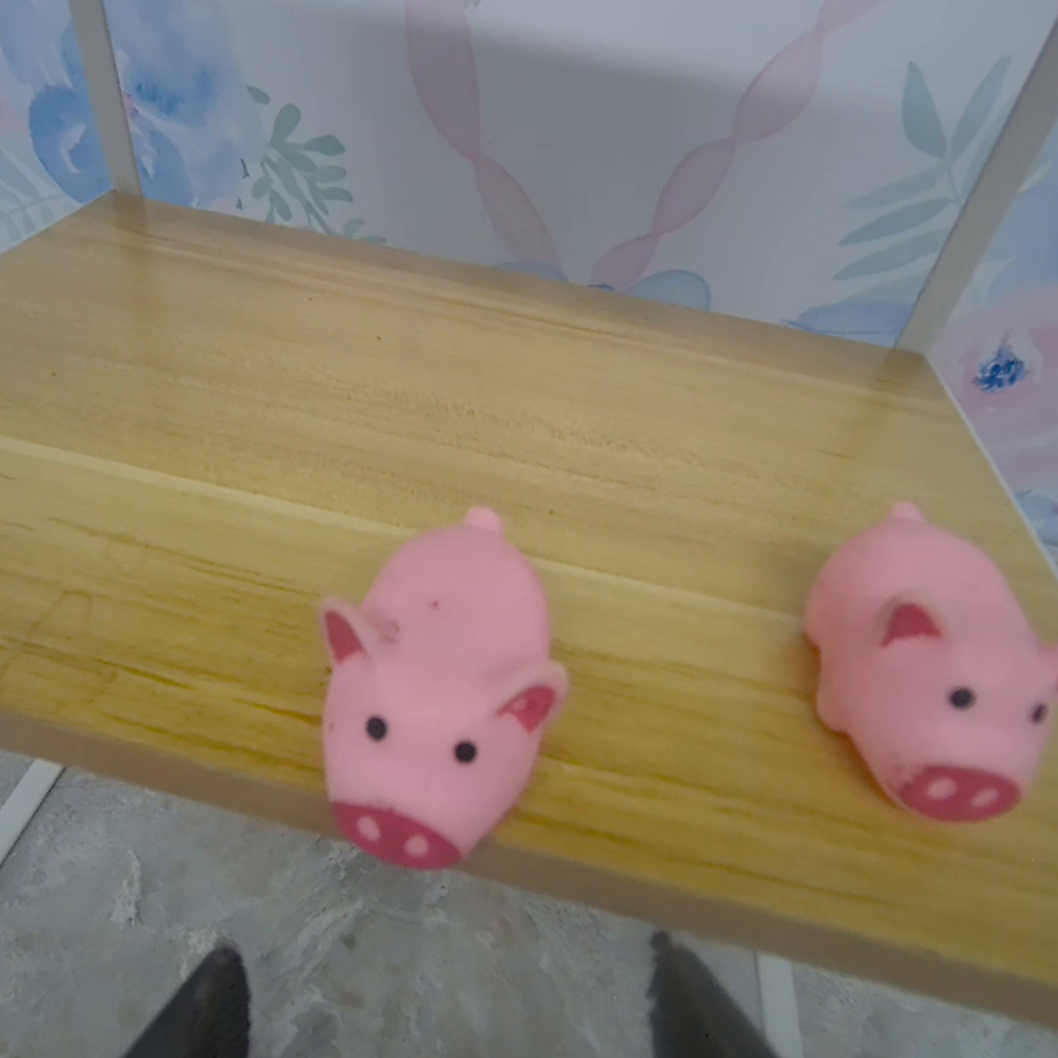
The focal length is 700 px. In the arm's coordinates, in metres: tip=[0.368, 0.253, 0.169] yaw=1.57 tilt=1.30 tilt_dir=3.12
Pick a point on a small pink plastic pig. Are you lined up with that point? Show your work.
Small pink plastic pig: pixel (432, 698)
Spot straight below the gripper: (440, 987)
Error right in the picture ≈ -0.004 m
Error up in the picture ≈ 0.019 m
Picture right, in the arm's axes = (cos(yaw), sin(yaw)) = (cos(1.57), sin(1.57)) = (0.001, 1.000)
Picture up, in the arm's axes = (-sin(yaw), cos(yaw)) = (-1.000, 0.001)
Move = error right × picture right + error up × picture up = -0.004 × (0.001, 1.000) + 0.019 × (-1.000, 0.001) = (-0.019, -0.004) m
New position = tip + move = (0.368, 0.253) + (-0.019, -0.004) = (0.349, 0.249) m
Distance to move = √((-0.019)² + (-0.004)²) = 0.019 m
Lined up (within 0.02 m)? 0.019 < 0.02, so yes
